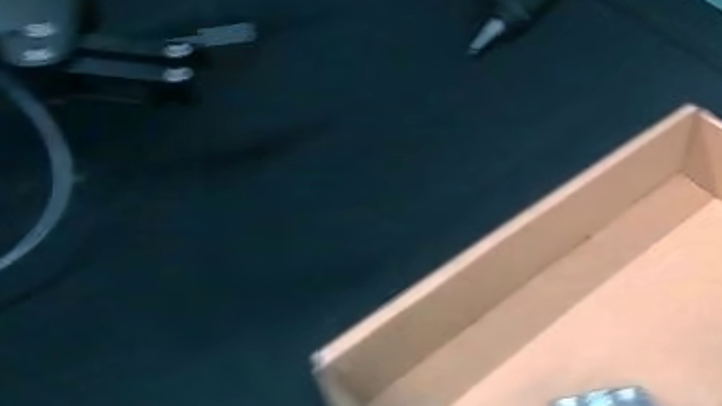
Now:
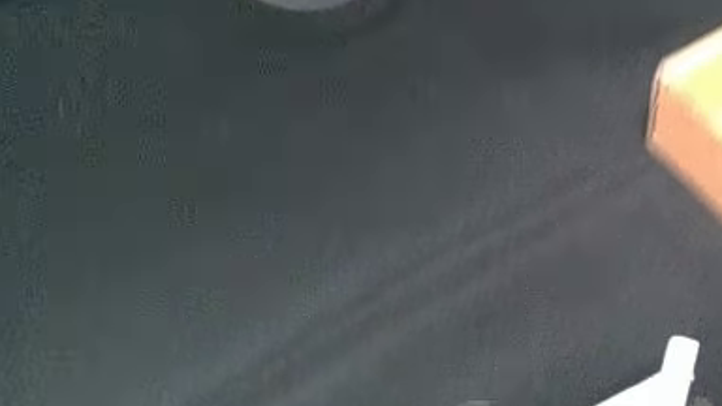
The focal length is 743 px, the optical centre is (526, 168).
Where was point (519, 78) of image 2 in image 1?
[202, 343]
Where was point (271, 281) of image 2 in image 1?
out of view
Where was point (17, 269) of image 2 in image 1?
out of view
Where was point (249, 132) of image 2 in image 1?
out of view
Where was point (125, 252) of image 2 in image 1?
out of view
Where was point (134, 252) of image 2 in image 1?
out of view
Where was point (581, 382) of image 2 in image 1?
out of view
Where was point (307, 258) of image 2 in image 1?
out of view
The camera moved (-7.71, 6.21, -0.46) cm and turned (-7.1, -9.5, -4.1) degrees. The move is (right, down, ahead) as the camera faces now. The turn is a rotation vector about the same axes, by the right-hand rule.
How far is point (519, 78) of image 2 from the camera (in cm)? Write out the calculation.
Match in image 1: (202, 343)
Lens distortion: small
Corrected for the turn = (202, 343) rotated by (7.1, 9.5, 4.1) degrees = (337, 224)
Disparity in x = 337 − 519 = -182 px
Pixels from centre = 337 − 526 = -189 px
Depth = (focal length × move right − pixels from centre × move ahead) ÷ disparity = (743 × (-7.71) − (-189) × (-0.46)) ÷ (-182) = (-5728.53 − 86.94) ÷ (-182) = -5815.47 ÷ (-182) = 32.0 cm
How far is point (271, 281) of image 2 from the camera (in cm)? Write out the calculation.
Match in image 1: out of view, so can't triangulate
Depth by eye ≈ 25.9 cm
